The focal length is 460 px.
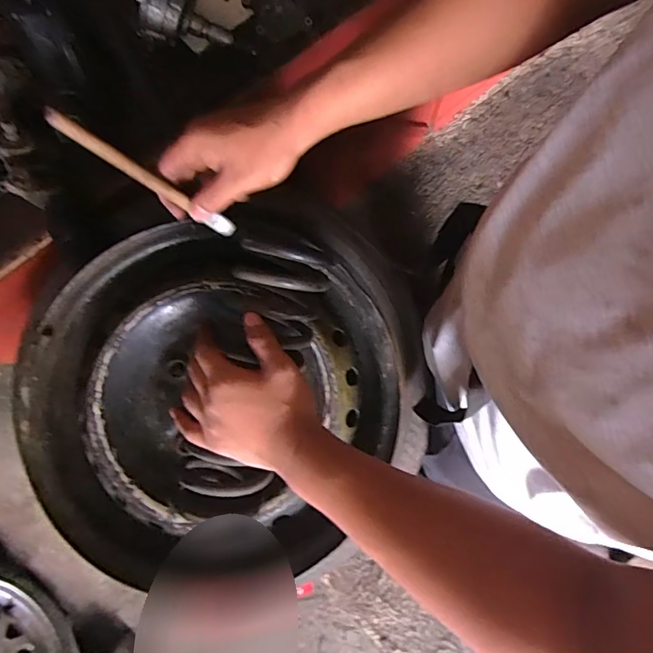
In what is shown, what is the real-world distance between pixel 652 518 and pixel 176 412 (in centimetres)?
35.5

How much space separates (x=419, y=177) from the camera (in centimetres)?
133.4

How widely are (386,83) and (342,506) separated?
308 millimetres

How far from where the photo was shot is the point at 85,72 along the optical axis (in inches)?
24.66

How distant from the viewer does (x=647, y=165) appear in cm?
21.0

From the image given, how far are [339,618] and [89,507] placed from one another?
0.994m

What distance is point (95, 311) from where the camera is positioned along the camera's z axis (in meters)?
0.504

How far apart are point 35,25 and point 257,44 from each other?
0.289m

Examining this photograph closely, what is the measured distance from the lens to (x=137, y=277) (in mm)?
509

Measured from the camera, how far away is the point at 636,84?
0.693 feet

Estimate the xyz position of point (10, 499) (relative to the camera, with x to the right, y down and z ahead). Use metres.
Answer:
(-0.870, 0.474, 1.348)

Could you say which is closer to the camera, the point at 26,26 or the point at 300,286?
the point at 300,286

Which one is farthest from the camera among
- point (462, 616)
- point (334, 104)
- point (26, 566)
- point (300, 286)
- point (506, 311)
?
point (26, 566)

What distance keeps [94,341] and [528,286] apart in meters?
0.446

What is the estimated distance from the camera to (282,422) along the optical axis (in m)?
0.361

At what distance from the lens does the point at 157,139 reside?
670 millimetres

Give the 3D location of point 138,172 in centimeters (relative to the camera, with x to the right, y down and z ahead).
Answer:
(-14.1, -11.7, 34.8)

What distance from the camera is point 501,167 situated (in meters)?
1.324

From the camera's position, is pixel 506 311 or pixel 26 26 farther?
pixel 26 26

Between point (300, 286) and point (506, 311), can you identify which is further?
point (300, 286)

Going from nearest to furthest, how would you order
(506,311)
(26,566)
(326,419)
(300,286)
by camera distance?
(506,311) < (300,286) < (326,419) < (26,566)

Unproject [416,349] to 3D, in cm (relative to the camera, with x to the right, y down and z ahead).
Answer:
(12.6, 3.1, 63.6)

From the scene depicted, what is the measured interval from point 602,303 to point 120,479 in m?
0.457
